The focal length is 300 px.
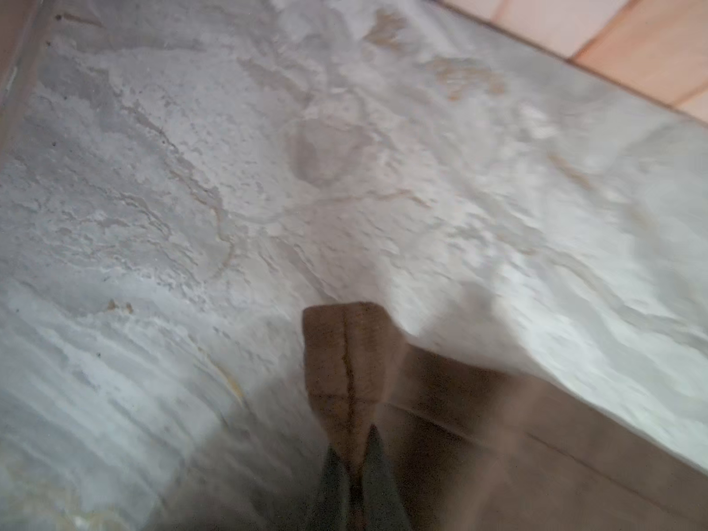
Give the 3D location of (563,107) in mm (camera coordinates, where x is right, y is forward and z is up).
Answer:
(104, 149, 73)

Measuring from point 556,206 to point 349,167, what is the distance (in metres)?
0.103

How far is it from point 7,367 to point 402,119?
207 millimetres

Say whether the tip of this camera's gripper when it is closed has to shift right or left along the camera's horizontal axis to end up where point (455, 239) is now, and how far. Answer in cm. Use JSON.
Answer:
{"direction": "right", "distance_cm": 5.0}

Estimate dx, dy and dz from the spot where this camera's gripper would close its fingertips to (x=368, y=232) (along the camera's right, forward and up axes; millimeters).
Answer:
(8, 49, 68)

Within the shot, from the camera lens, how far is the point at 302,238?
0.456ft

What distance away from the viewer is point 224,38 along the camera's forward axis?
140mm

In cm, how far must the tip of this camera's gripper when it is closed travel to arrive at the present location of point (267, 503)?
7.5

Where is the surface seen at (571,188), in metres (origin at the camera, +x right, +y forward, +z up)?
(0.107, 0.148, 0.035)

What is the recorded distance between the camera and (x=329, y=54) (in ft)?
0.469

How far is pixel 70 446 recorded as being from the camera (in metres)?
0.130

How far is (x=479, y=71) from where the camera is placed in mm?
147

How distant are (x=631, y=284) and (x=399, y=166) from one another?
12.8 centimetres

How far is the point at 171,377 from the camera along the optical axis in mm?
133

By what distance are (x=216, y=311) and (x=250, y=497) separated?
81 mm

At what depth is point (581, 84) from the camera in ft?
0.494

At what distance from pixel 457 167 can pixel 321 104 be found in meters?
0.071

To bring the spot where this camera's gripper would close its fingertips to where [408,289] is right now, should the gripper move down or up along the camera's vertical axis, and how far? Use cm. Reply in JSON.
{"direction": "up", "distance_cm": 4.3}

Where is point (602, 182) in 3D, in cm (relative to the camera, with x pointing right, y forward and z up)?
(12.3, 14.9, 3.8)

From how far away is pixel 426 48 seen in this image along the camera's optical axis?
146 mm

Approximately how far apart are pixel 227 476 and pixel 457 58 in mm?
213

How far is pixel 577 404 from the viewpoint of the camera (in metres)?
0.144
